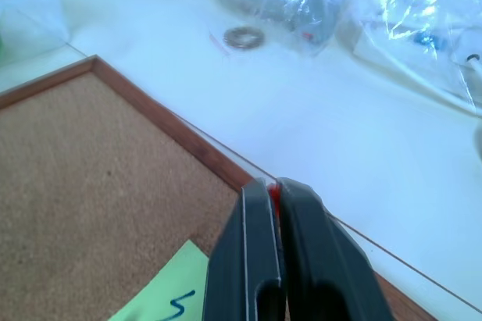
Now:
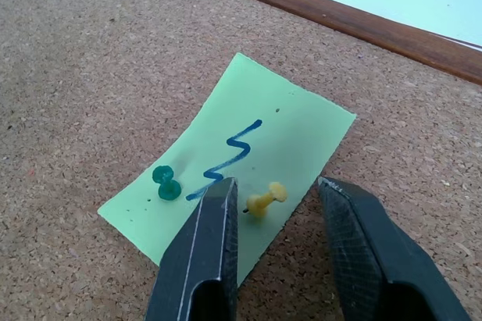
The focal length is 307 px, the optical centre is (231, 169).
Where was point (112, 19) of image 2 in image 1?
[109, 172]
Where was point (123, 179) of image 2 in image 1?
[95, 320]
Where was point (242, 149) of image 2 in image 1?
[179, 310]
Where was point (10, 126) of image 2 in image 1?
[21, 261]
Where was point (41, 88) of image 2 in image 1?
[48, 230]
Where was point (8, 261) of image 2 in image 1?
out of view
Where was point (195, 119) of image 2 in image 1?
[153, 278]
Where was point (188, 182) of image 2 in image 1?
out of view
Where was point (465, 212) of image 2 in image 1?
out of view
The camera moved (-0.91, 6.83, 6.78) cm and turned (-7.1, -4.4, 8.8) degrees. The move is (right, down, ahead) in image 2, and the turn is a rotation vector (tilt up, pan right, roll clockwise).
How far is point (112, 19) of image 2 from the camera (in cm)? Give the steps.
Same point in image 1: (109, 172)
Lens distortion: small
With the camera's turn undone = (109, 172) rotated by (7.1, 4.4, -8.8) degrees = (134, 151)
Parallax in y = 151 - 19 = 132 px
Pixels from centre = 151 - 169 = -18 px
Depth = (focal length × move down - pixels from centre × move ahead) / parallax = (307 × 6.83 - (-18) × 6.78) / 132 = (2096.81 - (-122.04)) / 132 = 2218.85 / 132 = 16.8 cm
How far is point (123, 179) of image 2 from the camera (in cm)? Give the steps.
Same point in image 1: (95, 320)
Lens distortion: small
With the camera's turn undone = (95, 320) rotated by (7.1, 4.4, -8.8) degrees = (148, 288)
Parallax in y = 288 - 179 = 109 px
Pixels from centre = 288 - 169 = 119 px
Depth = (focal length × move down - pixels from centre × move ahead) / parallax = (307 × 6.83 - 119 × 6.78) / 109 = (2096.81 - 806.82) / 109 = 1289.99 / 109 = 11.8 cm
